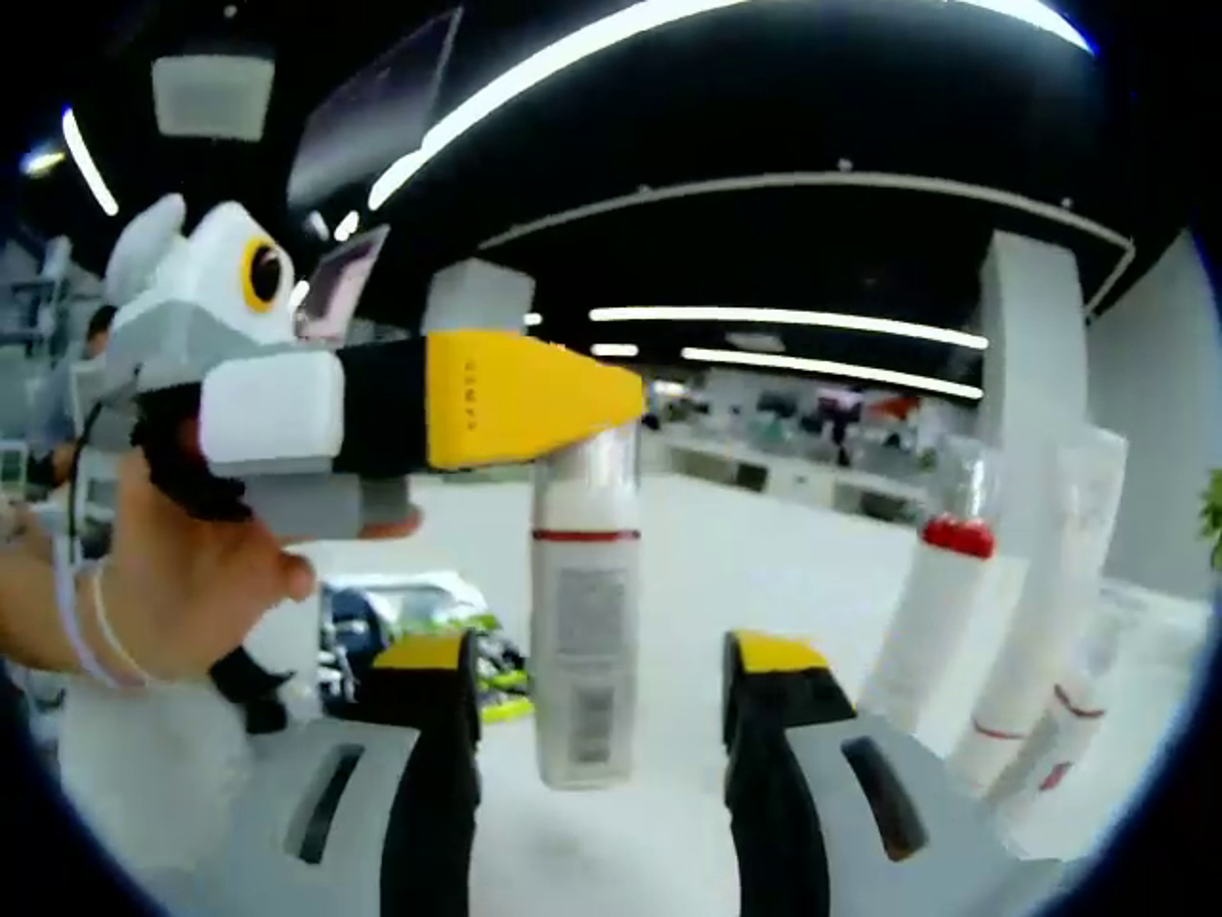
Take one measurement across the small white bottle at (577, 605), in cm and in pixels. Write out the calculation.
Physical size ~ 2.5 cm
Edges: (532, 605), (635, 607)
Size in pixels = sqrt((635 - 532)**2 + (607 - 605)**2) = 103 px
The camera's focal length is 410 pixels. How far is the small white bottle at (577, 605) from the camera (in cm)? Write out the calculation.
Depth = focal length * physical size / size in pixels = 410 * 2.5 / 103 = 10.0 cm
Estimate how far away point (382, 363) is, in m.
0.073
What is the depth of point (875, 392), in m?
4.235
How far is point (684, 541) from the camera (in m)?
0.506
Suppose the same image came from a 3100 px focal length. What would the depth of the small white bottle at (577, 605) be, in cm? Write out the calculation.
Depth = focal length * physical size / size in pixels = 3100 * 2.5 / 103 = 75.2 cm
